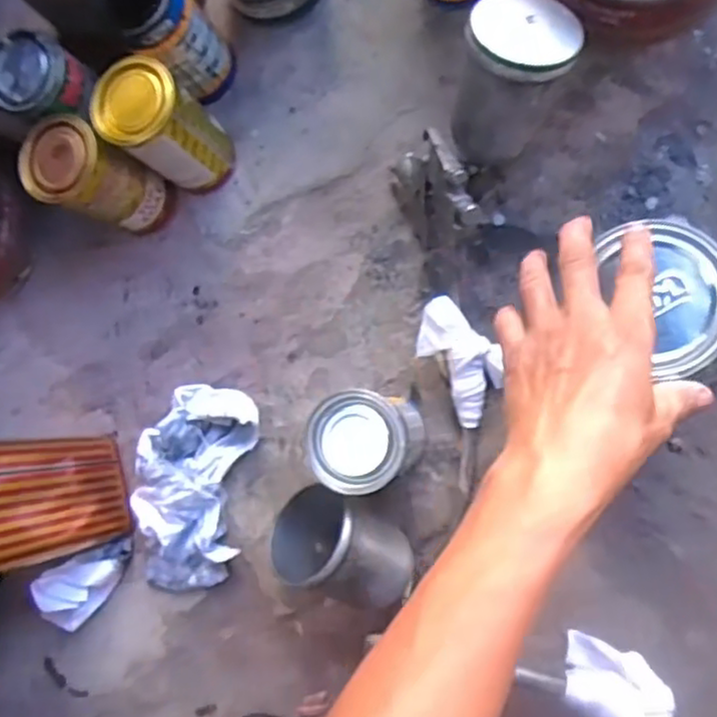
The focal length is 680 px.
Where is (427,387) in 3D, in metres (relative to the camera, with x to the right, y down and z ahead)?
(0.062, 0.026, 0.612)

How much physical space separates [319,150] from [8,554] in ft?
1.48

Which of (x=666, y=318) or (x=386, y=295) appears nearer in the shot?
(x=666, y=318)

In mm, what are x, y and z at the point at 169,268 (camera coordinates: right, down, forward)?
(-193, -92, 696)

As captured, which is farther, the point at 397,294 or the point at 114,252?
the point at 114,252

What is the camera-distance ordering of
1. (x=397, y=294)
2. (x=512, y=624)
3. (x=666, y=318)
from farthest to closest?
(x=397, y=294) → (x=666, y=318) → (x=512, y=624)

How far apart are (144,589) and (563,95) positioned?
1.982 ft

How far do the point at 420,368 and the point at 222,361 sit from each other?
0.651 ft

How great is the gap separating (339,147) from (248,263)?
0.14 metres

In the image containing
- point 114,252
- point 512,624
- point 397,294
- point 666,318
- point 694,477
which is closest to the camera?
point 512,624

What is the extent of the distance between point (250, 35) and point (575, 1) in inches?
12.46

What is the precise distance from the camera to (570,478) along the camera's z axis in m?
0.34

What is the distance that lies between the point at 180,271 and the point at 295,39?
10.22 inches

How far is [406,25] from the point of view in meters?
0.66

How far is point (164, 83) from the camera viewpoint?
0.56 m

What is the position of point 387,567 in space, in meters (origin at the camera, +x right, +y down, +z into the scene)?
(0.022, 0.161, 0.524)

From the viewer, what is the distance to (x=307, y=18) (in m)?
0.68

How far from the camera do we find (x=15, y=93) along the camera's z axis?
0.60 m

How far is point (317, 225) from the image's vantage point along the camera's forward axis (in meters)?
0.65

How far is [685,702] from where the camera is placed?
55.5 centimetres

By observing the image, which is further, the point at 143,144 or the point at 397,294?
the point at 397,294

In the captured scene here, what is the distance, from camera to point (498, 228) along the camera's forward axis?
61.3 cm

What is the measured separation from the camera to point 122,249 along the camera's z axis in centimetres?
70.3
